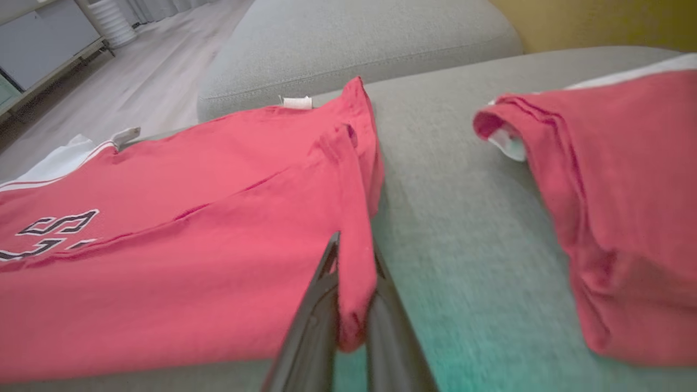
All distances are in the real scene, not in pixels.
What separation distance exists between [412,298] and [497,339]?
37 millimetres

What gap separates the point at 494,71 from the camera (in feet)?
0.83

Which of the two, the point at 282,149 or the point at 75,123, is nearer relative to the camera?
the point at 282,149

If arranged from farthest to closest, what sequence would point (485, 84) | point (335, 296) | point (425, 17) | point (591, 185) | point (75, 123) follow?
point (75, 123) → point (425, 17) → point (485, 84) → point (591, 185) → point (335, 296)

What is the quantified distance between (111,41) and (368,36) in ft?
10.38

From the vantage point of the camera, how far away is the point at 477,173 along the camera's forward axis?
6.31 inches

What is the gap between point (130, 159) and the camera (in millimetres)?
242

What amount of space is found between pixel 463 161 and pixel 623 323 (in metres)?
0.11

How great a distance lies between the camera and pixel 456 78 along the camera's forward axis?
9.94 inches

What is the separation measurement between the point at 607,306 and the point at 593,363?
0.02 metres

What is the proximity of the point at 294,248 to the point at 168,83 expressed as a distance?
1829mm

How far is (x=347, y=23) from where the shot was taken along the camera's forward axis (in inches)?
17.02

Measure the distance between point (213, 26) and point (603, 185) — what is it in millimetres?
2753

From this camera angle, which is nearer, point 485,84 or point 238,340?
point 238,340

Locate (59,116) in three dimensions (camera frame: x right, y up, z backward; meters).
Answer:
(-1.794, 0.628, -1.569)

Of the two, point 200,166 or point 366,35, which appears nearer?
point 200,166

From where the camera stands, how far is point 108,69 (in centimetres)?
197.4

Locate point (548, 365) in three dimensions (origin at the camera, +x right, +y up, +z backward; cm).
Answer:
(7.6, -5.6, -9.9)

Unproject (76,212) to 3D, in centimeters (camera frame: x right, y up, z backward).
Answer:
(-21.1, 0.4, -20.0)

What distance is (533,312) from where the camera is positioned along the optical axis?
0.11 meters

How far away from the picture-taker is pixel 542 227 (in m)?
0.13

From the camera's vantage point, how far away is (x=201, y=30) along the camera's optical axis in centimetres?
207.3

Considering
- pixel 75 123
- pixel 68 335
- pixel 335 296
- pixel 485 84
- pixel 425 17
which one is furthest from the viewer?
pixel 75 123
